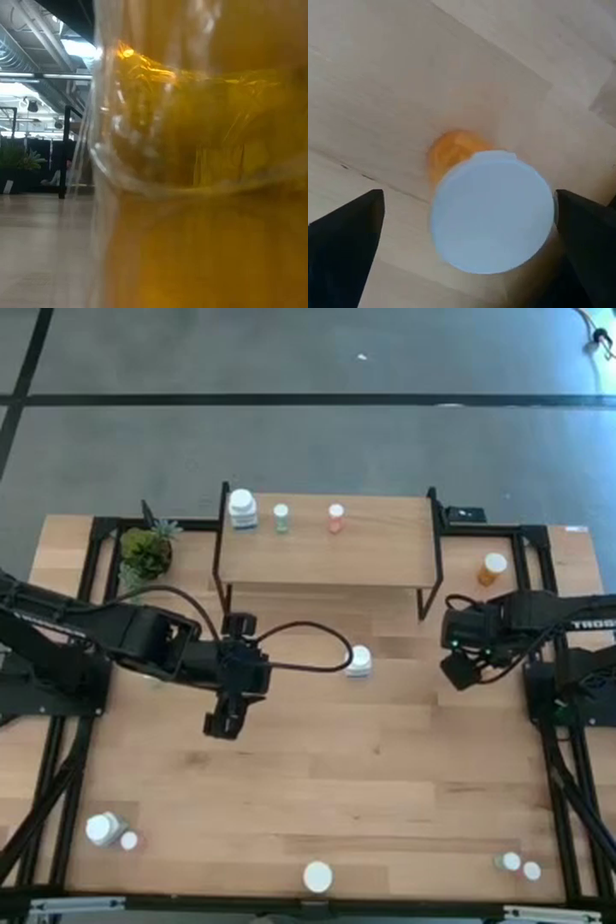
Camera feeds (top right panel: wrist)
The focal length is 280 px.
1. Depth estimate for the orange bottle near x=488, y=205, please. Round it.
Approximately 10 cm
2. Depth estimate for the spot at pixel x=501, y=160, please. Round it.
Approximately 9 cm
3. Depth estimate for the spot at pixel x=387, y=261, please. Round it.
Approximately 17 cm
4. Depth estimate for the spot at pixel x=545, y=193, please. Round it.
Approximately 10 cm
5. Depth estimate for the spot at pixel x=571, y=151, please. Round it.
Approximately 17 cm
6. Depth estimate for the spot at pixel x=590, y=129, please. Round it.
Approximately 17 cm
